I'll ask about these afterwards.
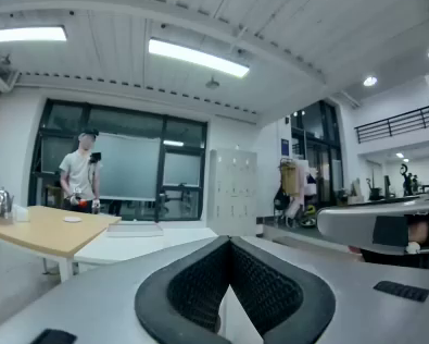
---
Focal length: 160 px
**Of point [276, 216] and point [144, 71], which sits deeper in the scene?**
Point [276, 216]

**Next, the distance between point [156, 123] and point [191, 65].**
1.58 m

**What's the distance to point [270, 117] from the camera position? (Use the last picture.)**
3.40 m

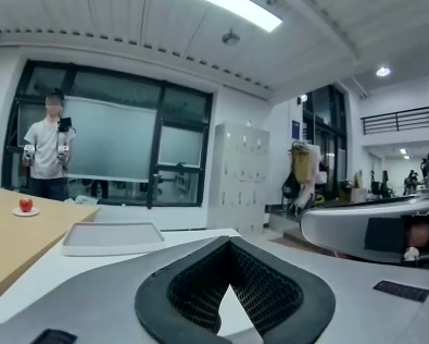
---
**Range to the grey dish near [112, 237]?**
0.61 m

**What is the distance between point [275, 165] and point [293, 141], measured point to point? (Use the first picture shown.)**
1.47 m

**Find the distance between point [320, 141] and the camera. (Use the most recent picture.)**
4.61 m

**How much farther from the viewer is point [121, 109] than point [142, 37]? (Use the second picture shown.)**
0.58 m

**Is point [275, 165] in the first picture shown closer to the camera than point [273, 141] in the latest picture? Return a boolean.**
False

